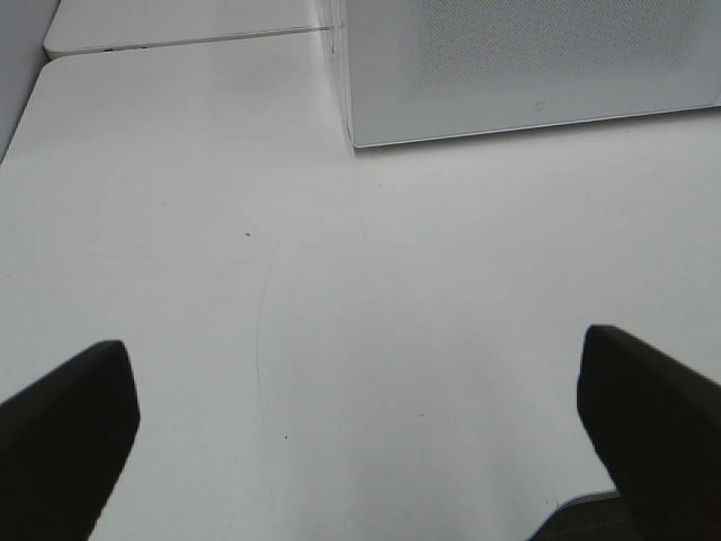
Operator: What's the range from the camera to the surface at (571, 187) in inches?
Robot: 19.4 inches
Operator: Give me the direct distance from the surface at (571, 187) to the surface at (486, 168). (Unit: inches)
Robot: 3.0 inches
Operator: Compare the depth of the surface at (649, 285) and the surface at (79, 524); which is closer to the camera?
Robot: the surface at (79, 524)
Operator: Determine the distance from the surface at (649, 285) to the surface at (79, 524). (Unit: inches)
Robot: 16.6 inches
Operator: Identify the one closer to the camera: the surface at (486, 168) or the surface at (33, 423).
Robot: the surface at (33, 423)
